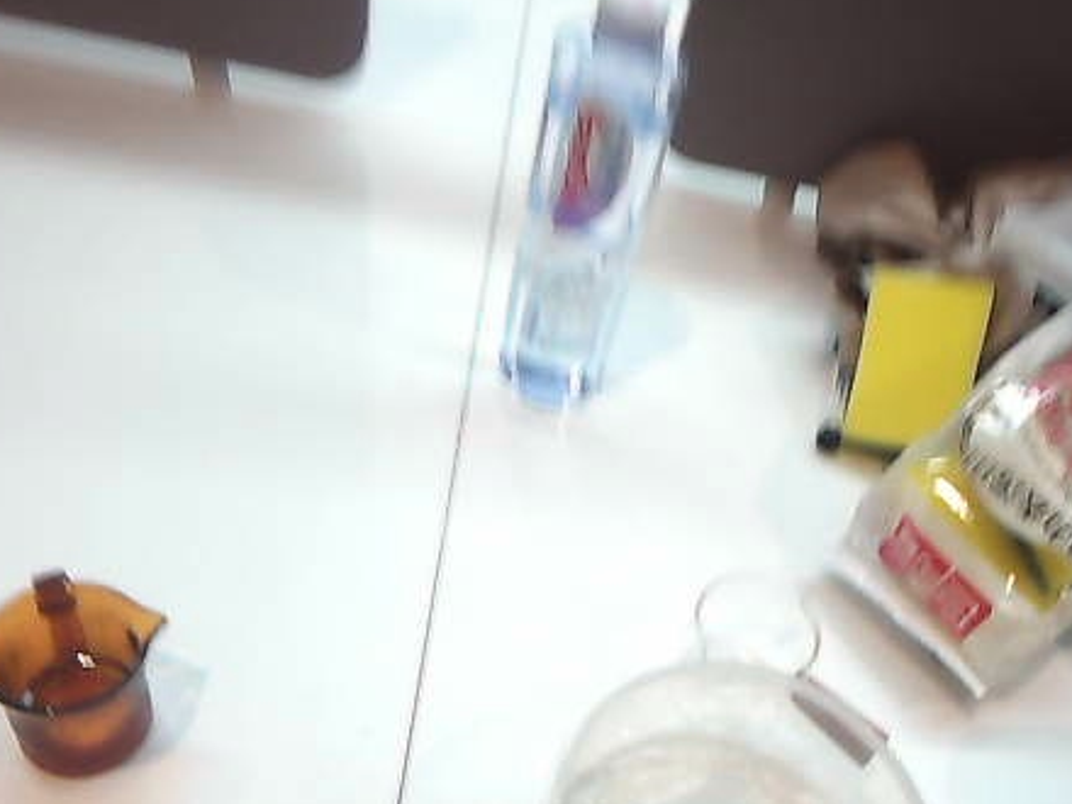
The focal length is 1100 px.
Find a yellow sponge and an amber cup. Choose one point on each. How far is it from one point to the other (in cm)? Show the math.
Yellow sponge: at (924, 332), depth ≈ 64.5 cm
Amber cup: at (79, 705), depth ≈ 40.3 cm
Gap across the image ≈ 41.0 cm
Depth gap = 64.5 − 40.3 = 24.2 cm
Distance = √(gap across the image² + depth gap²) = √(41.0² + 24.2²) = 47.6 cm
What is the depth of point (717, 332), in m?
0.713
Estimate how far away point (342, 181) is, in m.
0.722
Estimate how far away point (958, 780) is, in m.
0.538
